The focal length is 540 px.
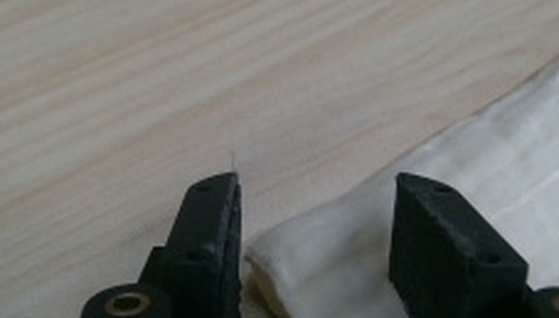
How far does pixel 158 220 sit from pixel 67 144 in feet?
0.107

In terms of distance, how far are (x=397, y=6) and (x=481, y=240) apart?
0.102m

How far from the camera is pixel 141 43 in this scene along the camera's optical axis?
15.2cm

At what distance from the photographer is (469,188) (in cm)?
13.0

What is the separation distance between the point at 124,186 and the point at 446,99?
0.086 metres

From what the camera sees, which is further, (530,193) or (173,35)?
(173,35)

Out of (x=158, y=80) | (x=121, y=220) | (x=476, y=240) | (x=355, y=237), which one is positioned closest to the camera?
(x=476, y=240)

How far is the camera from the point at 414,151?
13.5 cm

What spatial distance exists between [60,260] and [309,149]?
0.064 meters

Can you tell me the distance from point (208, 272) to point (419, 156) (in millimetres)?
79

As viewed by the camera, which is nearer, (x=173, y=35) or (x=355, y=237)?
(x=355, y=237)

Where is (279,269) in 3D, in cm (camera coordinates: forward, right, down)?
(11.0, 0.0, 2.3)

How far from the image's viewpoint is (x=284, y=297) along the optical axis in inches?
4.40

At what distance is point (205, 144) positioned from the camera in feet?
0.443

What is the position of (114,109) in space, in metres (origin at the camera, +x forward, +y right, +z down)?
(0.140, -0.043, -0.013)

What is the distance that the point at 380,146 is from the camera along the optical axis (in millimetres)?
136

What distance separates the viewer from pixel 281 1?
0.161m

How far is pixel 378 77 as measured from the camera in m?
0.147

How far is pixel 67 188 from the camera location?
0.128 m

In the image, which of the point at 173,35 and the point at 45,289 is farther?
the point at 173,35

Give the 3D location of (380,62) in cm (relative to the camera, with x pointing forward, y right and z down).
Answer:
(15.0, 2.8, -2.6)

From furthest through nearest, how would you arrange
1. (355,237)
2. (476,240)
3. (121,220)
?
(121,220) → (355,237) → (476,240)

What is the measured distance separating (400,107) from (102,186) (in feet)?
0.257
